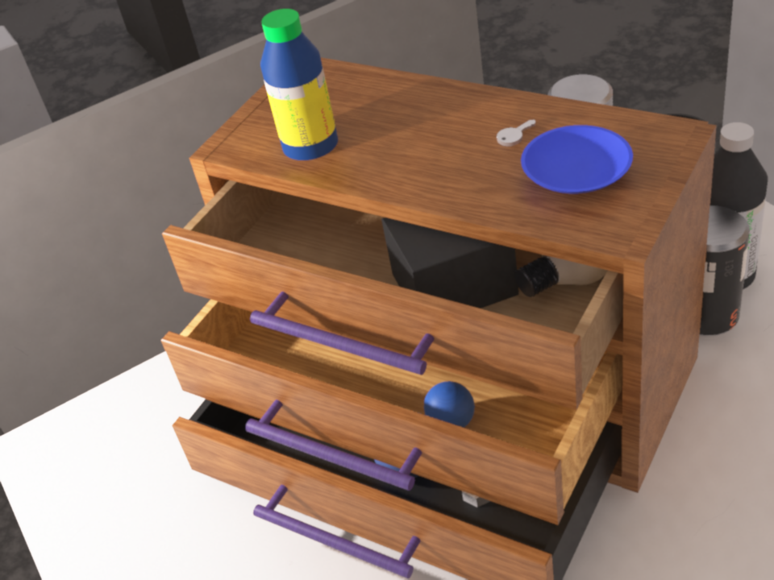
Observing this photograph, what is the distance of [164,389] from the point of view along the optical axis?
1.11 metres

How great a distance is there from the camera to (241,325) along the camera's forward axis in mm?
1005

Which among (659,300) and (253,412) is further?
(253,412)

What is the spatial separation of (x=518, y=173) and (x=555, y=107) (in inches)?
3.75

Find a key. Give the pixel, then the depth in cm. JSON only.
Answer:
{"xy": [513, 134], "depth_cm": 87.6}

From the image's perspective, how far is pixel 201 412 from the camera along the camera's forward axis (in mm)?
983

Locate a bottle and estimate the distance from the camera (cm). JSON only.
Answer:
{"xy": [297, 88], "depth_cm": 85.0}

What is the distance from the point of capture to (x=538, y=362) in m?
0.75

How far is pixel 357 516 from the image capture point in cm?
90.0

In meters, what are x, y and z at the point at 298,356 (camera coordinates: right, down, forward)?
(-0.082, 0.062, 0.972)

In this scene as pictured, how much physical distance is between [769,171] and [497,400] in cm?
75.5

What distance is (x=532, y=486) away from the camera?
783mm

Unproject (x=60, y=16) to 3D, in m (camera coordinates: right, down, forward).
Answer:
(-1.042, -0.874, 3.345)

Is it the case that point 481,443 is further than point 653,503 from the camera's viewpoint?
No

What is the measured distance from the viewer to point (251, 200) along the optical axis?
0.97 meters

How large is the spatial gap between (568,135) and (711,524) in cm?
35.6

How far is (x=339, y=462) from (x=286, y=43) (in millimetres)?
337

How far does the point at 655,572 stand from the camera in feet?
2.87

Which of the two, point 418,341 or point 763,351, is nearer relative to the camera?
point 418,341
